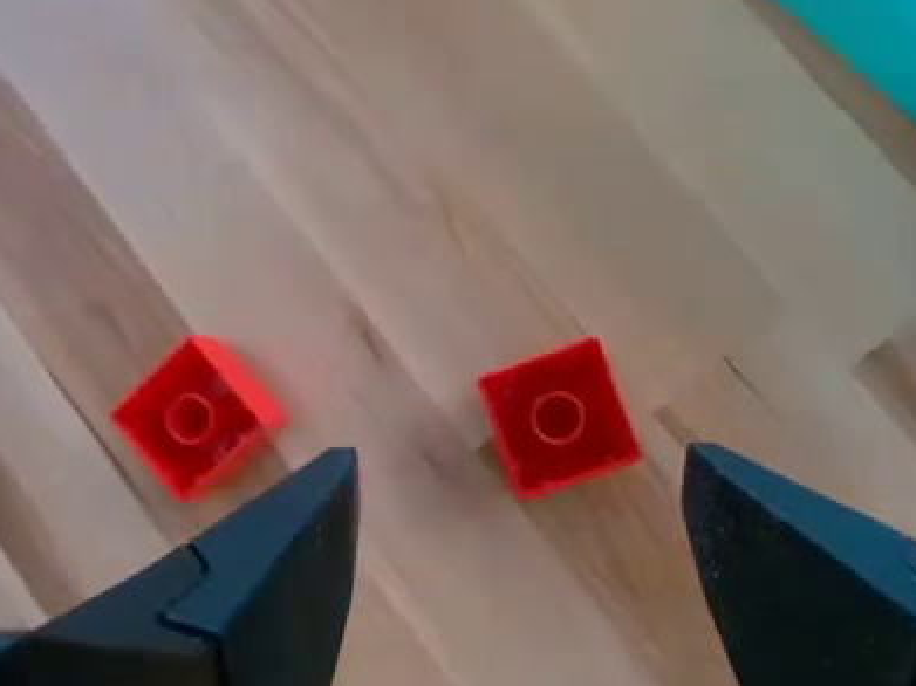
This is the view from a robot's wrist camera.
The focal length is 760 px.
The red block at (565, 436) lies at roughly one hundred eighty-eight millimetres from the camera.
The estimated width of the red block at (565, 436) is thirty-two millimetres.
